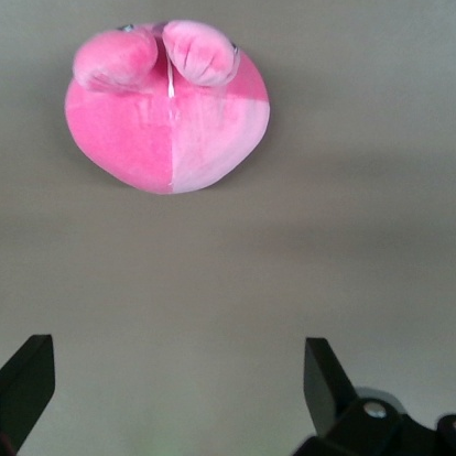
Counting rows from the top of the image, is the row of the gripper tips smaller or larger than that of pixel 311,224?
larger

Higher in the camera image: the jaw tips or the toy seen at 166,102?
the toy seen at 166,102

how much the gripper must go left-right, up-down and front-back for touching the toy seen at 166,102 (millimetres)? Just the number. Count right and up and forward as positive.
(-22, +109, +171)

